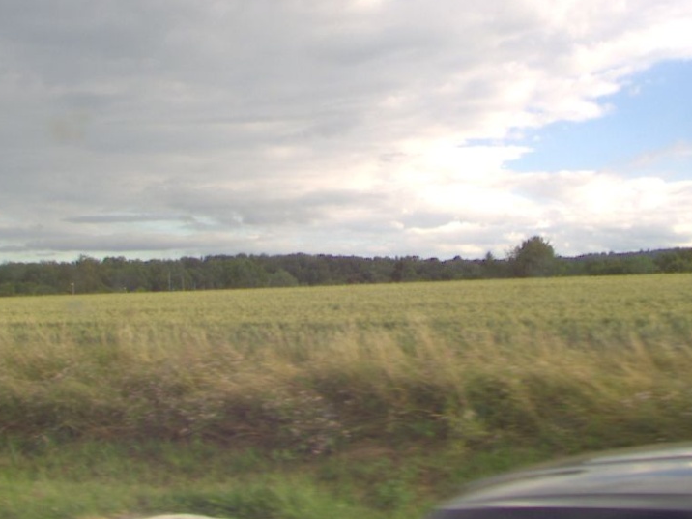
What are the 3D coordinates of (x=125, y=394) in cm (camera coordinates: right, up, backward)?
(-308, -180, -1285)

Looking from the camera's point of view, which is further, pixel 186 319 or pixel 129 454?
pixel 186 319

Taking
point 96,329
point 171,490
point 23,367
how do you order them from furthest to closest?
point 96,329
point 23,367
point 171,490

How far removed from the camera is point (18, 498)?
28.0 ft

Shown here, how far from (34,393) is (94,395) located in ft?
3.56

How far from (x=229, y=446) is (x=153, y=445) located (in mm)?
1092

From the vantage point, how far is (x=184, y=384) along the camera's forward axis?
12.5m

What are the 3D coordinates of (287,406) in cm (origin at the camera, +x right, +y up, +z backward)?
(-73, -167, -1111)

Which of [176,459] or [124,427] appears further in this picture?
[124,427]

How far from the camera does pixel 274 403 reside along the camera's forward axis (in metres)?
11.3

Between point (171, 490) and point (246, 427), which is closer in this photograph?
point (171, 490)

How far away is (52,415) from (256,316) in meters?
9.95

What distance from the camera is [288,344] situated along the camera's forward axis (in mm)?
17743

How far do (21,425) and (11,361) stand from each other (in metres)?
1.87

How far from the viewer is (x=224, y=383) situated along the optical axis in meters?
12.0

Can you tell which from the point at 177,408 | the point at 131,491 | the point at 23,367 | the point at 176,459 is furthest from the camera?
the point at 23,367

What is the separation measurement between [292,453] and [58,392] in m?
4.10

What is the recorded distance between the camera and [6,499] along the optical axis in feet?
28.0

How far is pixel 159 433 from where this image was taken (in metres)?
12.0

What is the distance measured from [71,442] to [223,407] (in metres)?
2.39

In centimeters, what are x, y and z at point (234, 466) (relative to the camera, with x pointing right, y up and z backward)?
(-134, -235, -1099)

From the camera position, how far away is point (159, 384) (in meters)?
12.5

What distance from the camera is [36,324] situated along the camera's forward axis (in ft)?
79.6
